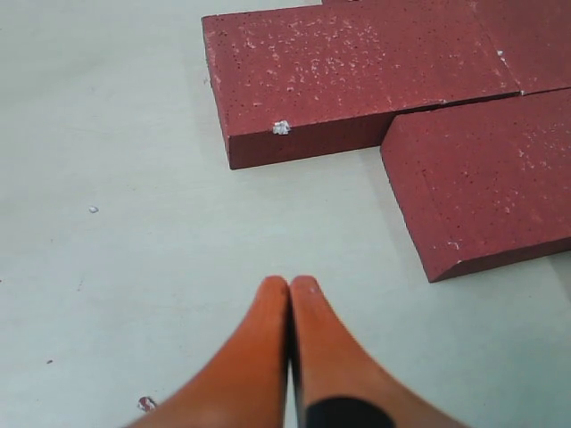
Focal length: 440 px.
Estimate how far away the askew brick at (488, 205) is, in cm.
33.3
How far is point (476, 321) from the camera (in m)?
0.32
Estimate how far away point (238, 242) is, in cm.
32.7
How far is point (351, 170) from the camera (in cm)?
36.5
